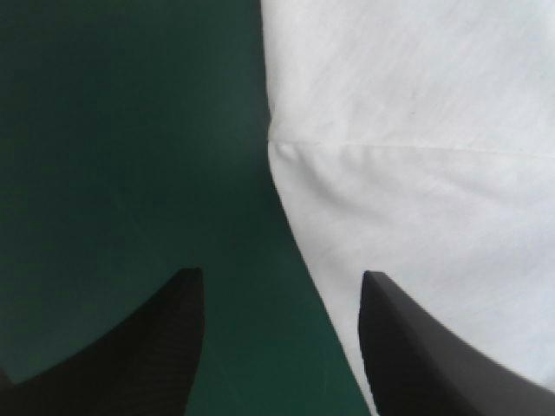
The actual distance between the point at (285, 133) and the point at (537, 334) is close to 104mm.
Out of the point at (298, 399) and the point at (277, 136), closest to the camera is the point at (277, 136).
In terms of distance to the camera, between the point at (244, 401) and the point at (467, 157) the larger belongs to the point at (244, 401).
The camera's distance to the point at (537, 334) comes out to 139mm.
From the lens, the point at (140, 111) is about 142mm away.
